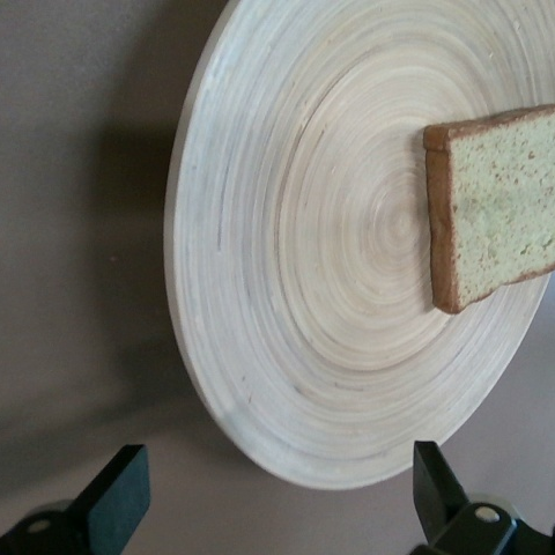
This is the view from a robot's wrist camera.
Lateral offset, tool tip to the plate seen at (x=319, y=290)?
1.5 centimeters right
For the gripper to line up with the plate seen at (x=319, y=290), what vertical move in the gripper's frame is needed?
5.2 centimeters up
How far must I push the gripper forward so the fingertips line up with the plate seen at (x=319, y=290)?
7.4 centimeters
